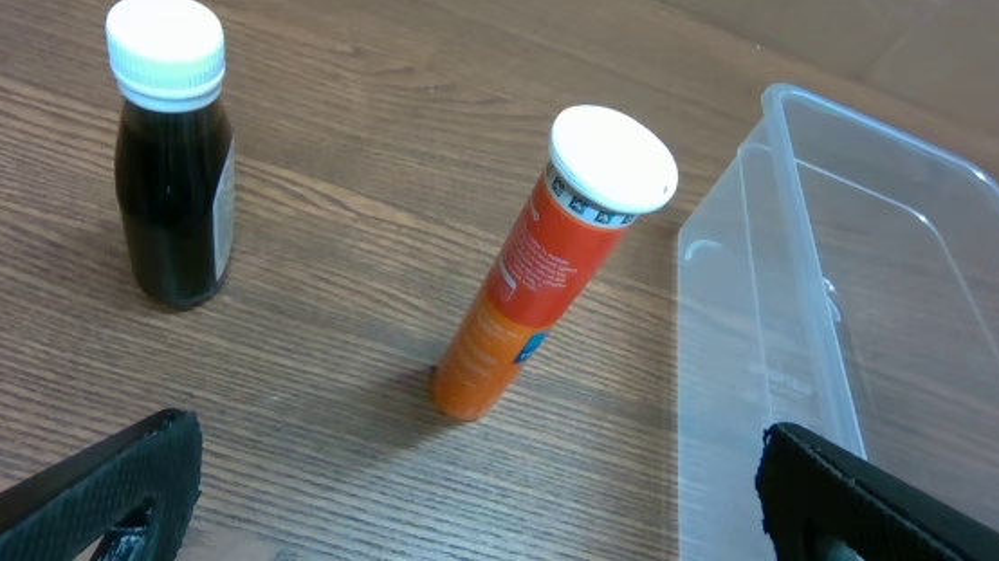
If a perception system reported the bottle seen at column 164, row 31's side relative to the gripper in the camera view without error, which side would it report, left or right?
Left
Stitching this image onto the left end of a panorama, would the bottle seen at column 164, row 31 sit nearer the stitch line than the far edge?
No
